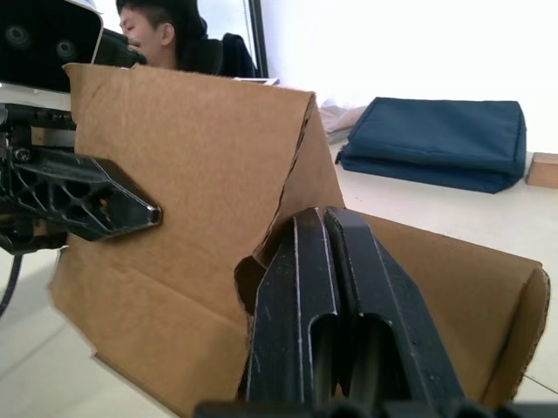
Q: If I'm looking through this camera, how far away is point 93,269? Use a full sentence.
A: In this image, the depth of point 93,269 is roughly 126 mm.
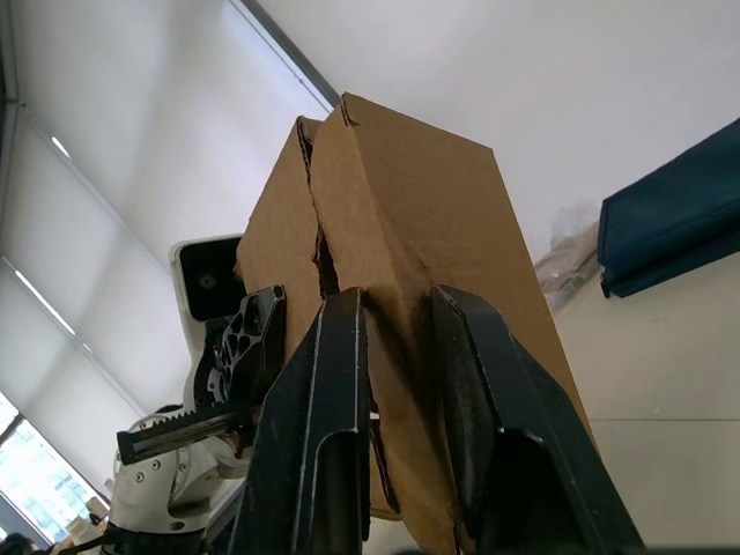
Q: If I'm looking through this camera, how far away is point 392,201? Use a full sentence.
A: In this image, the depth of point 392,201 is roughly 106 mm.
